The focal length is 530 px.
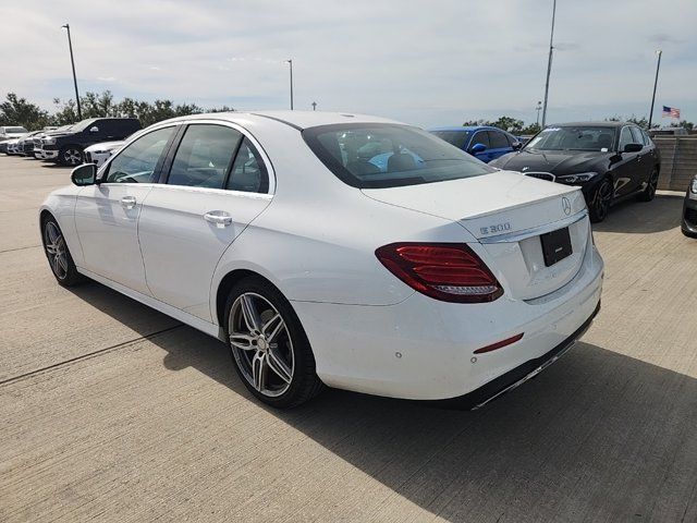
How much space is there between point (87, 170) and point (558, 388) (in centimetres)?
385

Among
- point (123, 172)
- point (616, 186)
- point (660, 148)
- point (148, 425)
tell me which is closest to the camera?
point (148, 425)

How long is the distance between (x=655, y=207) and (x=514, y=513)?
892cm

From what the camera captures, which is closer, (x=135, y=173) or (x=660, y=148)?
(x=135, y=173)

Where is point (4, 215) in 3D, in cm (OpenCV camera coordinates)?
(-610, -82, 945)

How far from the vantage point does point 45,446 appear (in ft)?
8.70

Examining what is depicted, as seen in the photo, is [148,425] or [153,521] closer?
[153,521]

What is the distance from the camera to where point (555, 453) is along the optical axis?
2.52m

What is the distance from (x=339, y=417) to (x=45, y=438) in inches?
59.3

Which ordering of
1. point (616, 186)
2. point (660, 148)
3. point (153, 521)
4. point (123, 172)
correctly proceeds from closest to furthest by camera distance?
point (153, 521) < point (123, 172) < point (616, 186) < point (660, 148)

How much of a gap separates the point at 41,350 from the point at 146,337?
2.26 feet

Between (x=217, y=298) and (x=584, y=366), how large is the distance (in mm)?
2308

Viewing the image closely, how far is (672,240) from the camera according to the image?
6770 millimetres

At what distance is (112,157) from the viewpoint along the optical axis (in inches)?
165

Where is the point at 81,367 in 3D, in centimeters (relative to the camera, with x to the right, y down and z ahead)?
(-174, 69, 346)

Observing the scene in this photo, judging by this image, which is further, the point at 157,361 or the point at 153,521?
the point at 157,361

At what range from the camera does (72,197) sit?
4512 millimetres

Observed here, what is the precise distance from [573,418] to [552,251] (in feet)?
3.08

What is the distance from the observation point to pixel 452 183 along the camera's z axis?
2771mm

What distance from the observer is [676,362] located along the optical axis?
133 inches

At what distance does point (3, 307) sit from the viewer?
459 cm

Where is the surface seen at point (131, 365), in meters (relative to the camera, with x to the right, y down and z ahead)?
(-1.42, 0.68, 3.48)

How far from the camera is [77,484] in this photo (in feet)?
7.79
